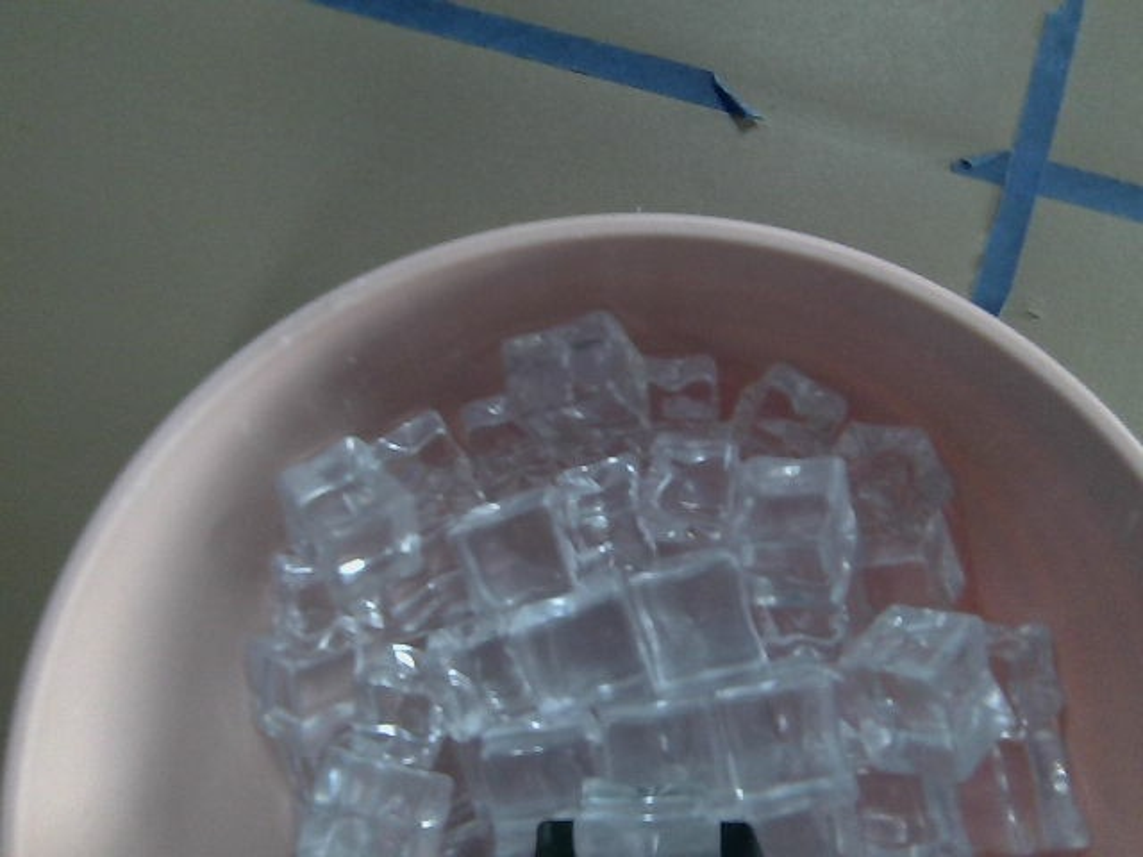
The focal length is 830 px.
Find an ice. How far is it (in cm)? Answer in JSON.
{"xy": [692, 602], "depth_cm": 16.1}
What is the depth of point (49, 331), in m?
0.24
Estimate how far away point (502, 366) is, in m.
0.17
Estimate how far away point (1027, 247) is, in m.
0.23
